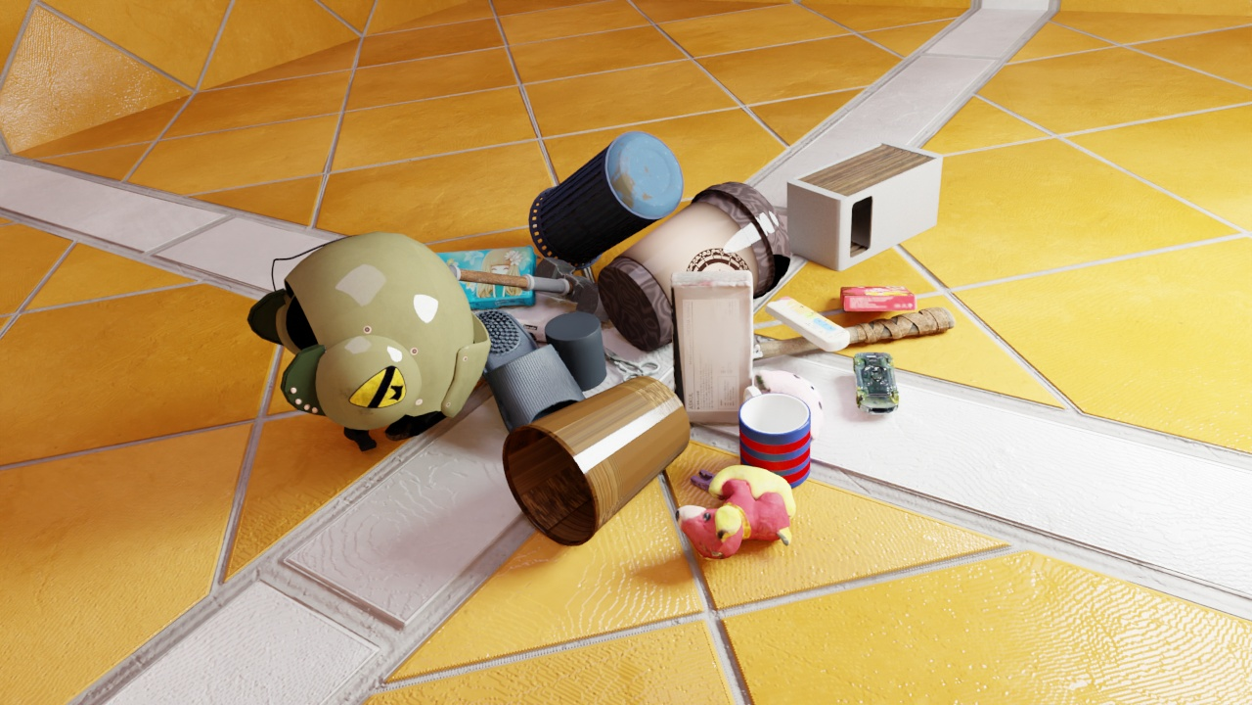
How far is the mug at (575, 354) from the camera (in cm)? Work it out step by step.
Opposite edges: (554, 317), (602, 382)
Real span ≈ 10.5 cm
Apparent span = sqrt((602 - 554)^2 + (382 - 317)^2) = 81 px
Focal length ≈ 900 px
Depth = focal length * real span / apparent span = 900 * 10.5 / 81 = 116.7 cm
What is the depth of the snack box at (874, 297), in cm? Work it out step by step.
Opposite edges: (841, 299), (915, 299)
Real span ≈ 9.9 cm
Apparent span = 915 - 841 = 74 px
Depth = focal length * real span / apparent span = 900 * 9.9 / 74 = 120.4 cm
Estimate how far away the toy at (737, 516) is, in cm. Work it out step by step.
Opposite edges: (677, 512), (795, 512)
Real span ≈ 11.6 cm
Apparent span = 795 - 677 = 118 px
Depth = focal length * real span / apparent span = 900 * 11.6 / 118 = 88.5 cm
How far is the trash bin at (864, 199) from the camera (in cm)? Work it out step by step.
Opposite edges: (789, 236), (941, 176)
Real span ≈ 25.6 cm
Apparent span = sqrt((941 - 789)^2 + (236 - 176)^2) = 163 px
Depth = focal length * real span / apparent span = 900 * 25.6 / 163 = 141.3 cm
